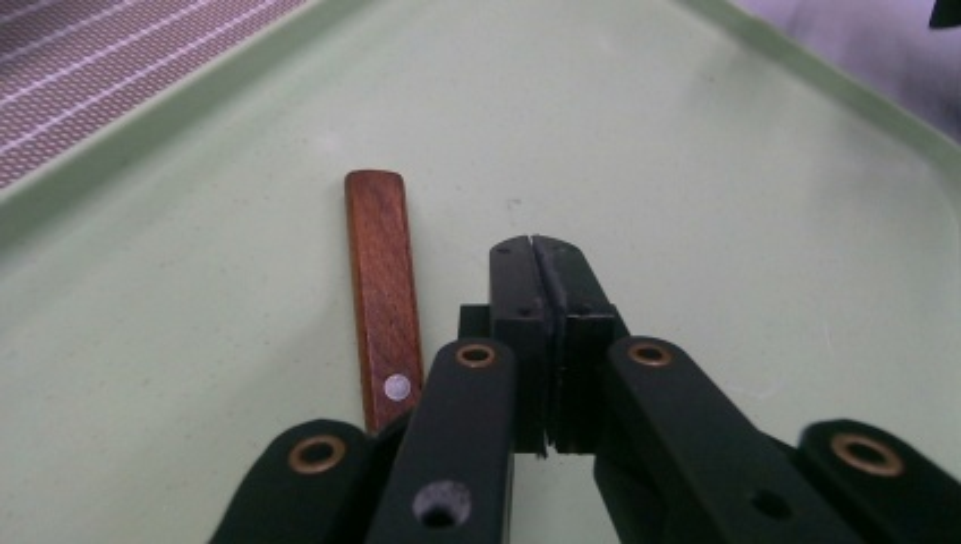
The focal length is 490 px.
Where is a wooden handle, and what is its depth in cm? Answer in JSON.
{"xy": [381, 289], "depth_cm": 12.5}
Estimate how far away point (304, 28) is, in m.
0.159
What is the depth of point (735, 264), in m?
0.172
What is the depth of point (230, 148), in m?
0.139
